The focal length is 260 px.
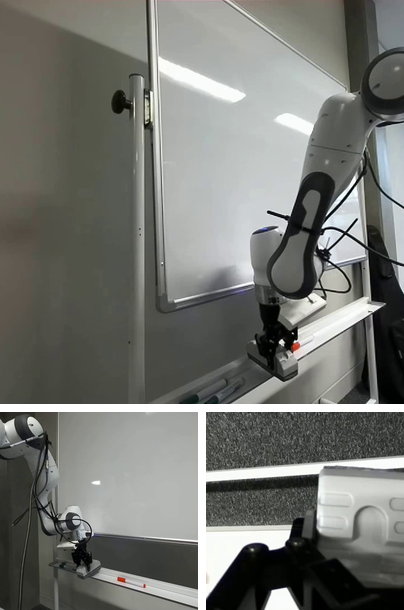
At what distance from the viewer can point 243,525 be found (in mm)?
1049

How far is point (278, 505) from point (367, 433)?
40.3 cm

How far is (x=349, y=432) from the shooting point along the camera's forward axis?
0.809 metres

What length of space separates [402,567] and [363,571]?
0.022m

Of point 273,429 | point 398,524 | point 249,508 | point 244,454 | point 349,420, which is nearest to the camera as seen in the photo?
point 398,524

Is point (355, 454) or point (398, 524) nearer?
point (398, 524)

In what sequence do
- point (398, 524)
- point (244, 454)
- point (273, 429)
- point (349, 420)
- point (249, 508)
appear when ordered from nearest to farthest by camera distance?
point (398, 524) < point (349, 420) < point (273, 429) < point (244, 454) < point (249, 508)

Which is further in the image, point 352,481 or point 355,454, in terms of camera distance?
point 355,454

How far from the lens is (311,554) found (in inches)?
4.68

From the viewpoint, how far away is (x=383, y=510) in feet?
0.478

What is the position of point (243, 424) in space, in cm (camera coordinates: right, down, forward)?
(-20.1, -28.7, 86.2)

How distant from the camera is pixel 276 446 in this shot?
87.4 centimetres

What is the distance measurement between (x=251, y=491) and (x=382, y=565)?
86.8cm

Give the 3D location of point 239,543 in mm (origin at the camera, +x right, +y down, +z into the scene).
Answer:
(-61, 31, 244)

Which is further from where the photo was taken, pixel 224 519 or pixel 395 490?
pixel 224 519

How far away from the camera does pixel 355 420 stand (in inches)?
31.16

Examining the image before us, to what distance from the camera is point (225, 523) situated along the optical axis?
1.064 meters

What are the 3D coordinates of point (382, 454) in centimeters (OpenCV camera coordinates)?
(24.5, -17.7, 82.0)

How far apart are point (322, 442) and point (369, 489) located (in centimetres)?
72.4

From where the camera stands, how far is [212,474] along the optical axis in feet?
2.418

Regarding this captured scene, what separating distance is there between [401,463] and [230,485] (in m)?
0.624

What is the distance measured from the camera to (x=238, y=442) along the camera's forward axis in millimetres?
893
